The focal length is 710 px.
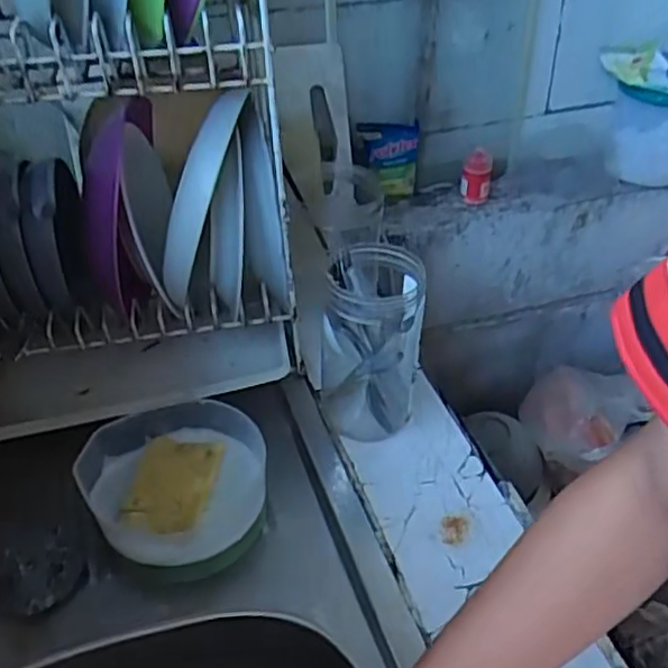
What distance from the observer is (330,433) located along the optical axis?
0.688 meters

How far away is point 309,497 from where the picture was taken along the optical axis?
25.11 inches

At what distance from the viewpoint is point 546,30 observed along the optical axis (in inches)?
40.70

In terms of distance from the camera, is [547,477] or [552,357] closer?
[547,477]

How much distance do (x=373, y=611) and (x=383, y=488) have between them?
0.381ft

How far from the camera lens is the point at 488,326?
4.004ft

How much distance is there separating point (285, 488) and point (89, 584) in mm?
176

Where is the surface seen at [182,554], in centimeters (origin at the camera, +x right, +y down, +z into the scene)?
(-11.7, 17.1, 55.8)

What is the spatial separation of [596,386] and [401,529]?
2.096ft

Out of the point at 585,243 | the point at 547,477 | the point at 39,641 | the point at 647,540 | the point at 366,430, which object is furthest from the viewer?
the point at 585,243

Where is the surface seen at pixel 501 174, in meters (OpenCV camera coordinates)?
(0.272, -0.259, 1.147)

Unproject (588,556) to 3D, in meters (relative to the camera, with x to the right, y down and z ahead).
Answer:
(0.145, 0.126, 0.395)

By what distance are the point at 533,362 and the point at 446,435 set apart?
66.0cm

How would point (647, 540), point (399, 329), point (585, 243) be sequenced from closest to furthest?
point (647, 540), point (399, 329), point (585, 243)

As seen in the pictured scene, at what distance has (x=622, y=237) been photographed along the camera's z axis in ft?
3.868

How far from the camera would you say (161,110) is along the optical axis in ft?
2.475

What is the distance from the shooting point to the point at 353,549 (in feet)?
1.959

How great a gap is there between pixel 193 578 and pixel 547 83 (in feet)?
2.922

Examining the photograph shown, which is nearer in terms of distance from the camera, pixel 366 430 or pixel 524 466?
pixel 366 430

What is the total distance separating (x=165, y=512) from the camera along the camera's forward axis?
586mm

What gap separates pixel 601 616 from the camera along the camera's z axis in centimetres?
39.7

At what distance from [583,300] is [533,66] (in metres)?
0.413

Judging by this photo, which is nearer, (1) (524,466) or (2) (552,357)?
(1) (524,466)
